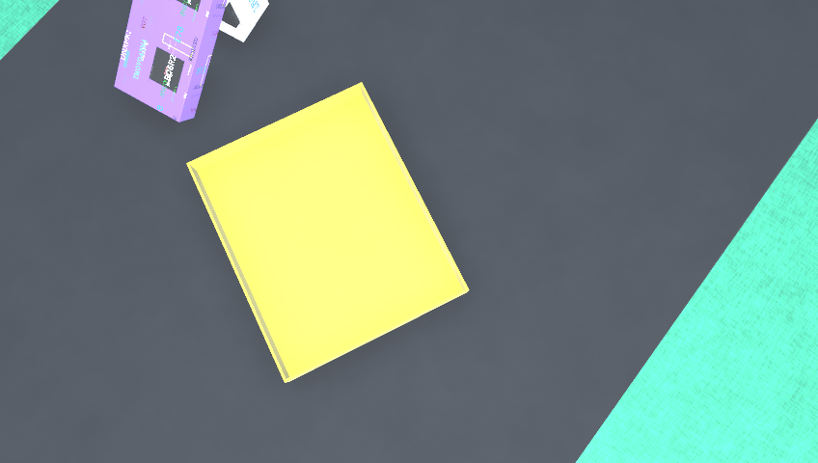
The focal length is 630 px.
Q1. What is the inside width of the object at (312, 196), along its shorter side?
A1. 0.198 m

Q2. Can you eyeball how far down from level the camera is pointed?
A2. 79°

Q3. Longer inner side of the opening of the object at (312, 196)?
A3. 0.244 m

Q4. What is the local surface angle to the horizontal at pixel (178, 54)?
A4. 35°

